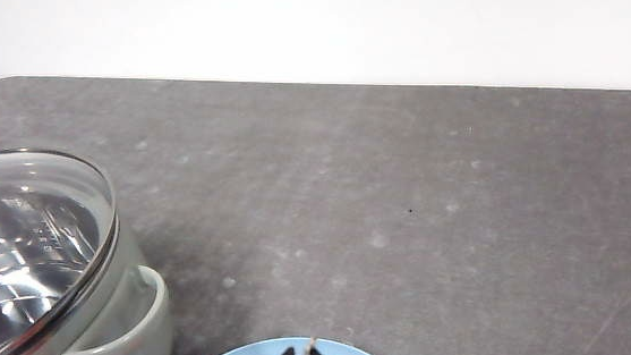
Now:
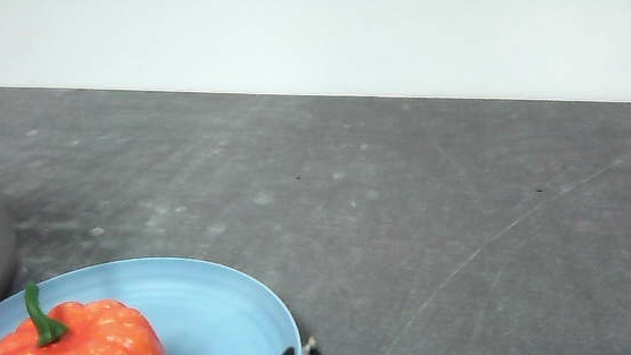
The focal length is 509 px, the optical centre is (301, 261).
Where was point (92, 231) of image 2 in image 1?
[224, 282]
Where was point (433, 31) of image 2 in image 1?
[550, 17]
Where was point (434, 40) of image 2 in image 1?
[551, 26]
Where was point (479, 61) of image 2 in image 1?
[601, 49]
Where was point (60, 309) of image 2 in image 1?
out of view
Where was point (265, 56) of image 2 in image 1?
[362, 45]
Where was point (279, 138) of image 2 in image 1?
[384, 153]
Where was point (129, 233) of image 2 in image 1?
[258, 284]
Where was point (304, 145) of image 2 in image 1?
[411, 163]
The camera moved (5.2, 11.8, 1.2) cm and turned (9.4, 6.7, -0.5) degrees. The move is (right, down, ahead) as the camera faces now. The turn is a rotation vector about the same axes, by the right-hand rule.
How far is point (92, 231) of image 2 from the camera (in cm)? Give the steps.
In image 1: (224, 282)
Lens distortion: small
Without the rotation = (224, 282) rotated by (-9.4, -6.7, 0.5) degrees = (159, 368)
Parallax in y = 368 - 231 = 137 px
Pixels from centre = 368 - 261 = 107 px
Depth = (focal length * move down - pixels from centre * move ahead) / parallax = (509 * 11.8 - 107 * 1.2) / 137 = (6006.2 - 128.4) / 137 = 5877.8 / 137 = 42.9 cm
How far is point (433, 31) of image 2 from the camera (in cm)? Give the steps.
In image 1: (550, 17)
Lens distortion: small
Without the rotation = (550, 17) rotated by (-9.4, -6.7, 0.5) degrees = (469, 123)
Parallax in y = 123 - 31 = 92 px
Pixels from centre = 123 - 261 = -138 px
Depth = (focal length * move down - pixels from centre * move ahead) / parallax = (509 * 11.8 - (-138) * 1.2) / 92 = (6006.2 - (-165.6)) / 92 = 6171.8 / 92 = 67.1 cm
